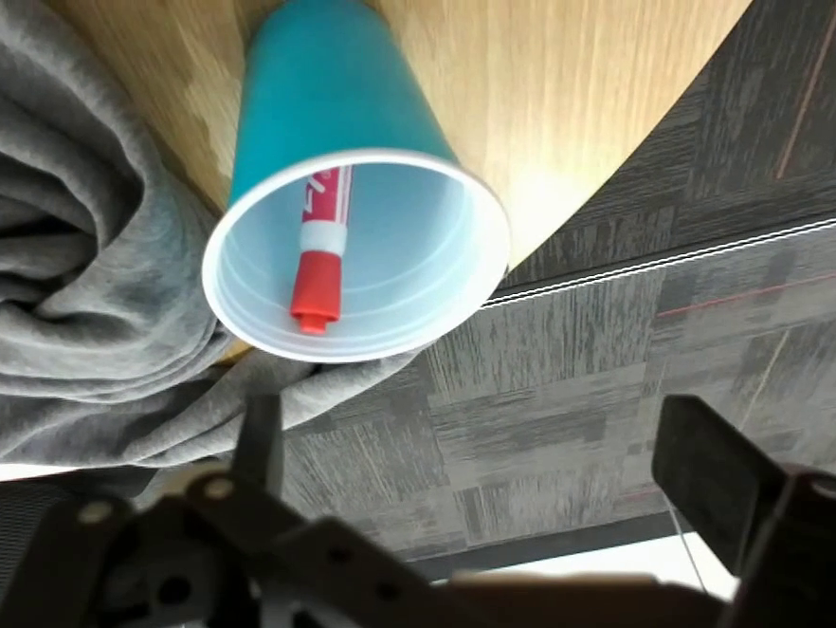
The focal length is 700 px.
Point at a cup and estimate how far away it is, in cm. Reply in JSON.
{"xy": [331, 105], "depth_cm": 20.1}
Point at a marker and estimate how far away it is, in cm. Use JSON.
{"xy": [321, 250], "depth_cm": 24.7}
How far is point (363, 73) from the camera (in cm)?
21.5
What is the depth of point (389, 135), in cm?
18.8
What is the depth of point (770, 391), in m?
2.096
